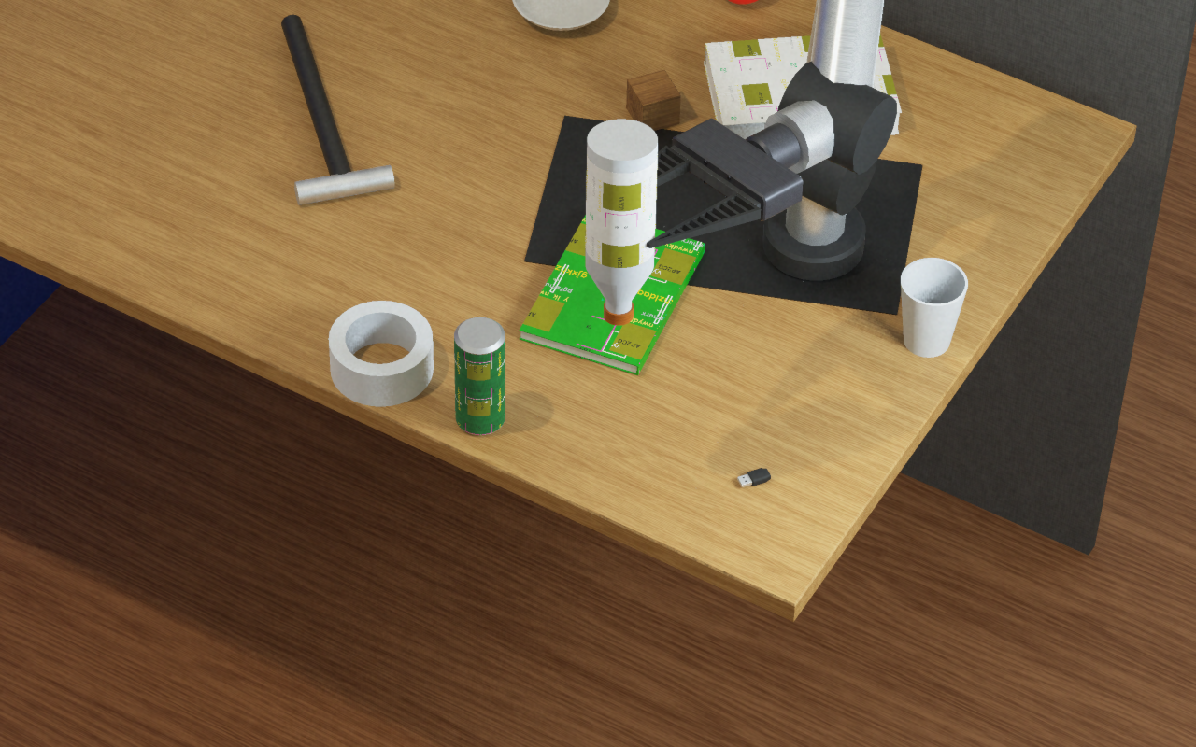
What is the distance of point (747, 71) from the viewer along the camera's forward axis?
401.1 cm

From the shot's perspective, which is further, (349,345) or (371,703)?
(371,703)

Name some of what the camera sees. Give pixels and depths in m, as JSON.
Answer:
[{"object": "book", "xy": [580, 306], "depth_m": 3.776}, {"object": "cup", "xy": [931, 304], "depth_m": 3.682}]

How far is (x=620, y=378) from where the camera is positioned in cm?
372.7

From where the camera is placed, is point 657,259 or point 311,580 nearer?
point 657,259

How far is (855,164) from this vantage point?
3510 millimetres

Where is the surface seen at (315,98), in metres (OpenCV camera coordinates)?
(-0.325, -0.317, 3.982)

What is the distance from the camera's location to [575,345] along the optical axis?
3.737 m

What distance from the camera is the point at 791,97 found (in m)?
3.514

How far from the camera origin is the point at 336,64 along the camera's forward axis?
4059mm

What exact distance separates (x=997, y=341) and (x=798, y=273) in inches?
30.50

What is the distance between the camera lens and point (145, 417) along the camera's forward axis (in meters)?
4.853

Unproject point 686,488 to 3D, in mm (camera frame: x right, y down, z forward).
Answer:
(92, 121, 3622)

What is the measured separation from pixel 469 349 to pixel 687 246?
376mm

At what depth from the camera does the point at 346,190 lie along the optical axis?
389.2 centimetres

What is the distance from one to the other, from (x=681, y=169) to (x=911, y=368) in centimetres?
42.8

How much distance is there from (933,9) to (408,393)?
924 millimetres

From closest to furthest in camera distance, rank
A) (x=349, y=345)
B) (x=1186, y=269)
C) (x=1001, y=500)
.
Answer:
1. (x=349, y=345)
2. (x=1001, y=500)
3. (x=1186, y=269)
